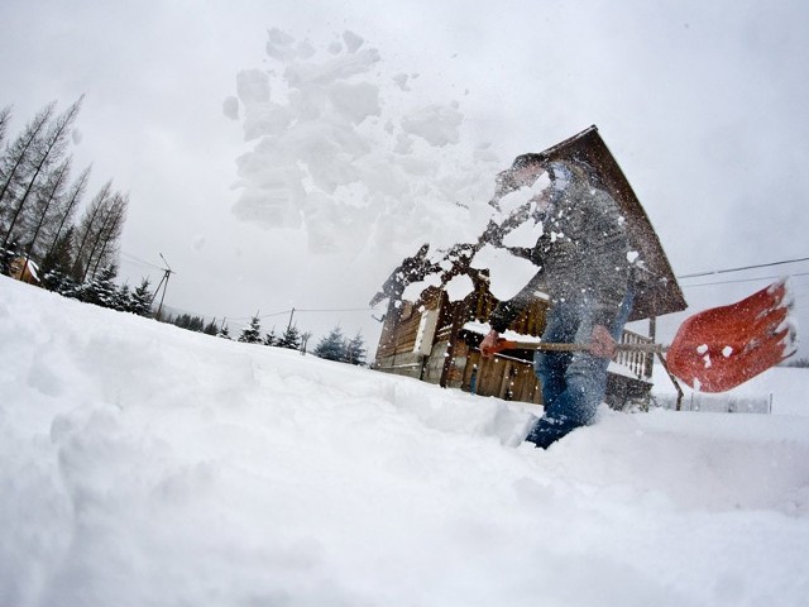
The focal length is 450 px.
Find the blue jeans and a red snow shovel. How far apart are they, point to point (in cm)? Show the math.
Blue jeans: at (571, 369), depth ≈ 212.5 cm
Red snow shovel: at (717, 340), depth ≈ 197.0 cm
Offset in the image plane ≈ 59.5 cm
Depth offset = 212.5 - 197.0 = 15.5 cm
Straight-line distance = √(offset in the image plane² + depth offset²) = √(59.5² + 15.5²) = 61.5 cm
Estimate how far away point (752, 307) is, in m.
1.97
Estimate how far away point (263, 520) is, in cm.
102.8
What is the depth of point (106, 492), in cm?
104.5
